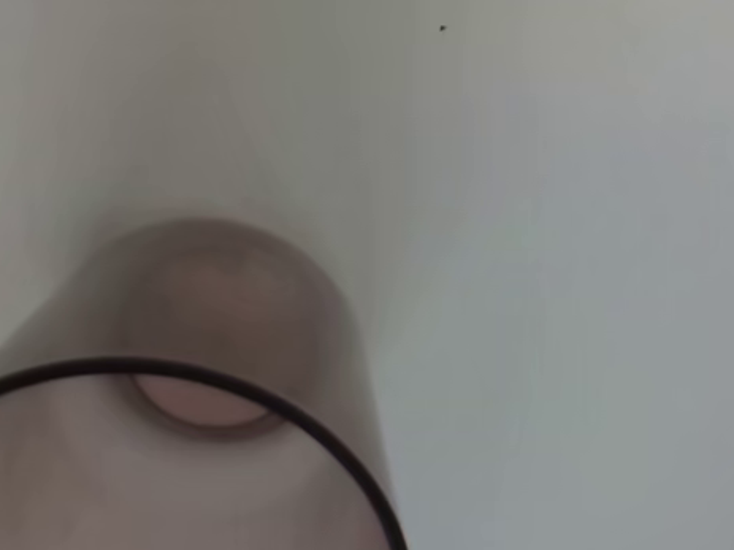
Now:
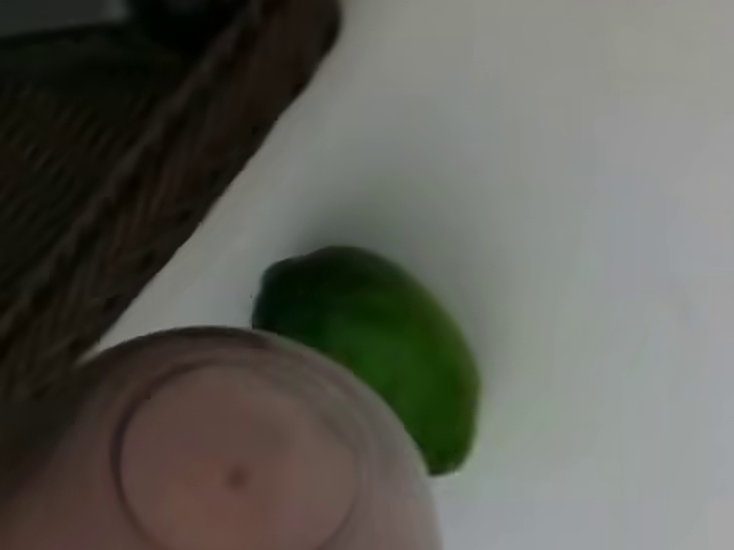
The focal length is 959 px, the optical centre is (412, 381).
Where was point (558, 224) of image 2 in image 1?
out of view
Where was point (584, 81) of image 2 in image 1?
out of view
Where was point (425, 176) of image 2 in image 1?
out of view
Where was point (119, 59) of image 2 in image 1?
out of view
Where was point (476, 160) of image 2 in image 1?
out of view
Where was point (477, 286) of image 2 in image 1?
out of view
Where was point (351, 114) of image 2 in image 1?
out of view
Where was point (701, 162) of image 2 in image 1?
out of view
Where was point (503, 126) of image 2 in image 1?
out of view
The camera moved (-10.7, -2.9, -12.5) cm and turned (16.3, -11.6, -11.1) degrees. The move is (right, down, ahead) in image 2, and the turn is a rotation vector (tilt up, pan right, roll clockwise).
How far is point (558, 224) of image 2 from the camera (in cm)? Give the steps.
In image 1: out of view, so can't triangulate
Depth by eye ≈ 32.8 cm
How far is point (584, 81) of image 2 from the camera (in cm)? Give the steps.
In image 1: out of view, so can't triangulate
Depth by eye ≈ 32.0 cm
